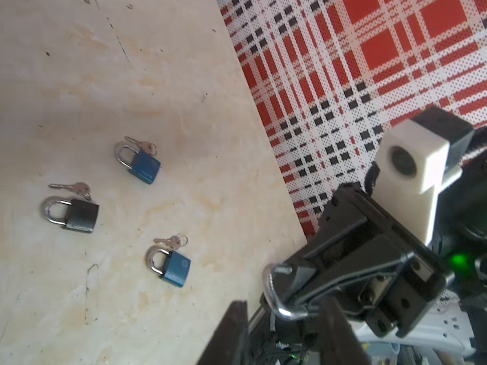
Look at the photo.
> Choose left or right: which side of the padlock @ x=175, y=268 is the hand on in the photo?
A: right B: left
A
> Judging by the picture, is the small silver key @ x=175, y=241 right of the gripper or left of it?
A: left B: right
A
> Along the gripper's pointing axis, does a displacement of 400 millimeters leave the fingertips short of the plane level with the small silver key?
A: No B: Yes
A
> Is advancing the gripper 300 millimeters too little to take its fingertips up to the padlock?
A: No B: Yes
A
